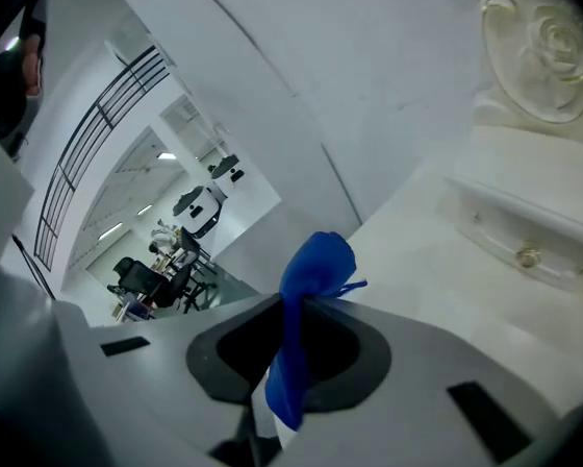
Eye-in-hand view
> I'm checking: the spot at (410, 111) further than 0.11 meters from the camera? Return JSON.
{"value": true}
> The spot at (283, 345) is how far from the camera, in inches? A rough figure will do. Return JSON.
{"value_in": 4}
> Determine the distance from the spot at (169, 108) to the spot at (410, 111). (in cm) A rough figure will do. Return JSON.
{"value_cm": 311}
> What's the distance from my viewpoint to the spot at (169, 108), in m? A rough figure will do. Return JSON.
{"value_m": 1.65}
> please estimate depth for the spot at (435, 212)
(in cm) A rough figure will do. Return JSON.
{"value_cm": 18}
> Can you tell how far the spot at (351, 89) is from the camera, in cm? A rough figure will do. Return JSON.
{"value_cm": 25}
